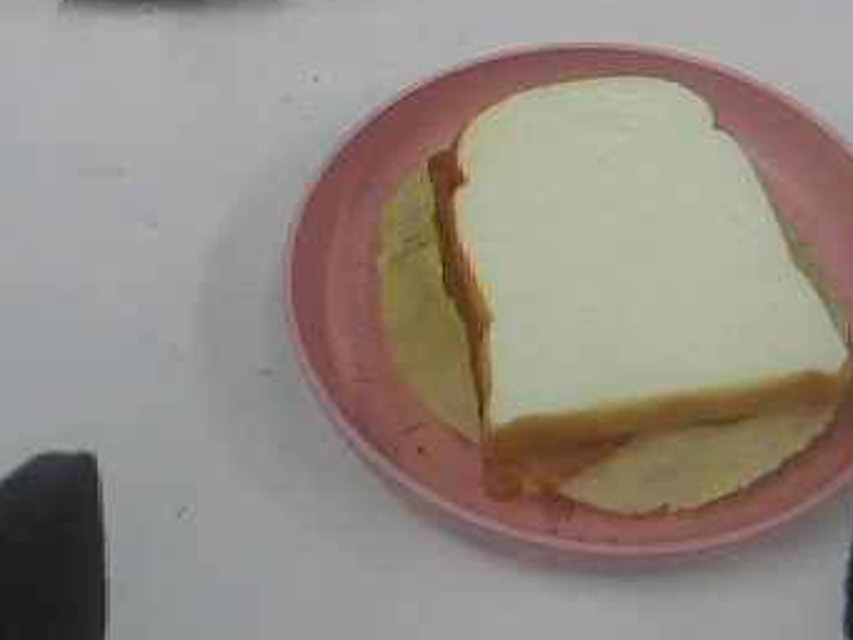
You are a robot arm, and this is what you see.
Q1. If I wanted my jaws lined up with the pink plate at (341, 291), how far would I slide sideways in centimeters?
A1. left: 4.1 cm

Q2. By how much should the gripper move forward to bring its tips level with the pink plate at (341, 291) in centimeters?
A2. 29.4 cm

